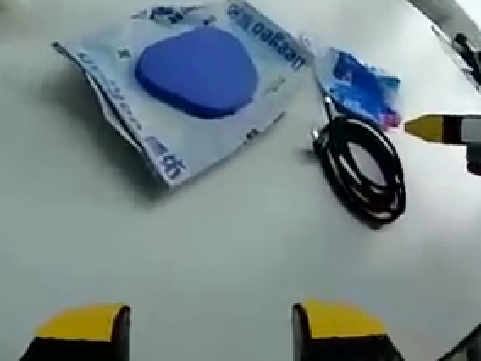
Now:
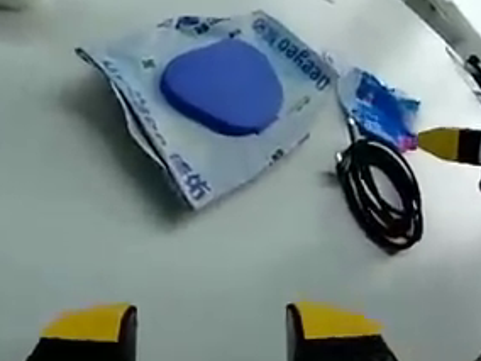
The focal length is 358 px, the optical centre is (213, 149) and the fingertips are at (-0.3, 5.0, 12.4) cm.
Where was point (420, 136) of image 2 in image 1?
[410, 122]
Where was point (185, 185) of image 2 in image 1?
[161, 165]
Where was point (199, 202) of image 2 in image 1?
[174, 180]
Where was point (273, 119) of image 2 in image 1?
[248, 100]
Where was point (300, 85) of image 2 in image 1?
[275, 67]
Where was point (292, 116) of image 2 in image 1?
[267, 96]
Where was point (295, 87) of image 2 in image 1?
[270, 68]
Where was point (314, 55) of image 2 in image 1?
[289, 37]
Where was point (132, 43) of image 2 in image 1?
[108, 35]
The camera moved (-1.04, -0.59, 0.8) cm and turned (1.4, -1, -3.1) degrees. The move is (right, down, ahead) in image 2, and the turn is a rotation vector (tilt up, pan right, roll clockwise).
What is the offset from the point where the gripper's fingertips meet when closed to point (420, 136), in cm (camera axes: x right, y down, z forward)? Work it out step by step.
In image 1: (410, 122)
Lens distortion: too large to triangulate
Depth by eye ≈ 25.2 cm
Right of the camera ≈ 16.6 cm
Down from the camera ≈ -1.1 cm
From the fingertips = (right, down, depth) - fingertips = (16.6, -1.1, 25.2) - (-0.3, 5.0, 12.4) = (16.9, -6.1, 12.8) cm
Between the fingers? no
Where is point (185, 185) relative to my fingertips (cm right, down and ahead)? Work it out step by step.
In image 1: (161, 165)
Lens distortion: small
Without the rotation = (161, 165) rotated by (-1.4, 1, 3.1) degrees = (166, 171)
Shift in x = 166 - 185 = -19 px
Pixels from centre = 166 - 213 = -47 px
Depth = (focal length × move right - pixels from centre × move ahead) / shift = (358 × (-1.04) - (-47) × 0.8) / (-19) = (-372.32 - (-37.6)) / (-19) = -334.72 / (-19) = 17.6 cm
Right of the camera = (x - centre x) × depth / focal length = (185 - 213) × 17.6 / 358 = -1.4 cm
Down from the camera = (y - centre y) × depth / focal length = (185 - 149) × 17.6 / 358 = 1.8 cm
From the fingertips = (right, down, depth) - fingertips = (-1.4, 1.8, 17.6) - (-0.3, 5.0, 12.4) = (-1.1, -3.2, 5.2) cm
Between the fingers? no
